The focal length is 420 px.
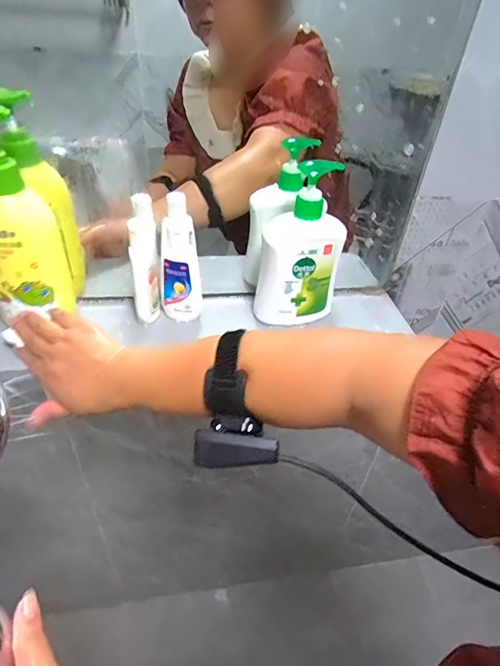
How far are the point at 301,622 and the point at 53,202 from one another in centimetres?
127.9

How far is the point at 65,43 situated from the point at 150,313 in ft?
4.677

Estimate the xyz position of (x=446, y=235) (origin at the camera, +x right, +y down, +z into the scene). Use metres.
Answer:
(0.274, -0.137, 0.583)

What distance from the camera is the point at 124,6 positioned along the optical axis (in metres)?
1.292

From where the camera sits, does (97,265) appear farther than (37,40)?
No

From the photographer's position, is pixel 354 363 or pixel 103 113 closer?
pixel 354 363

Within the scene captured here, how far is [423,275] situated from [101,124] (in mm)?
1440

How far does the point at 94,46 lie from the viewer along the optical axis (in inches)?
55.26

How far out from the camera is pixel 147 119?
150.5cm

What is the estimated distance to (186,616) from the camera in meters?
1.137

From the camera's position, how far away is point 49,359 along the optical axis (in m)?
0.398

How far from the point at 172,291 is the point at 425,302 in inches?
15.65

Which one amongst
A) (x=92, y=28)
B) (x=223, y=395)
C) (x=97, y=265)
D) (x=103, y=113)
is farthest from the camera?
(x=103, y=113)

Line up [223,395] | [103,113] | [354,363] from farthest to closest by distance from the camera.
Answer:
1. [103,113]
2. [223,395]
3. [354,363]

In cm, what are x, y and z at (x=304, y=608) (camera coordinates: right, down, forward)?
(15.7, 79.4, 120.4)

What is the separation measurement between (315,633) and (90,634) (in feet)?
2.025

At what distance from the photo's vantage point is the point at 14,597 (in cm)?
94.9

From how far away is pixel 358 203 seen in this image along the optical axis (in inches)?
20.44

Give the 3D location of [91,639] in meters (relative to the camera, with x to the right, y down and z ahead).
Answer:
(-0.388, 0.752, 1.022)

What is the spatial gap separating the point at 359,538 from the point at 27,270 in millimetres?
1107

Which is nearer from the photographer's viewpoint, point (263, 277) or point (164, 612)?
point (263, 277)

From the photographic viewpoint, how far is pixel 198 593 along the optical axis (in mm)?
1149

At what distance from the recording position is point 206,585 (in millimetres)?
1151
